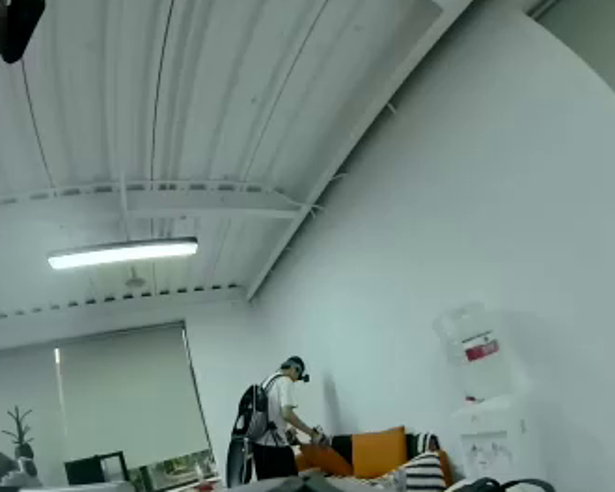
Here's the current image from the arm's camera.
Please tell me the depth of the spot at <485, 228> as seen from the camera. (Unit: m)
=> Its depth is about 1.343m.
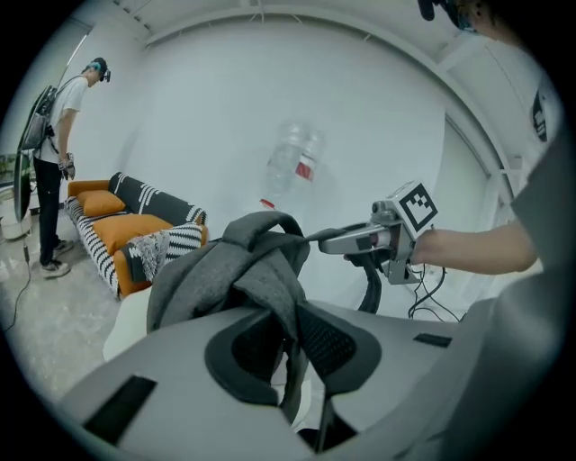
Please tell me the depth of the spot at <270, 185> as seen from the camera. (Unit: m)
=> Its depth is about 0.616m.
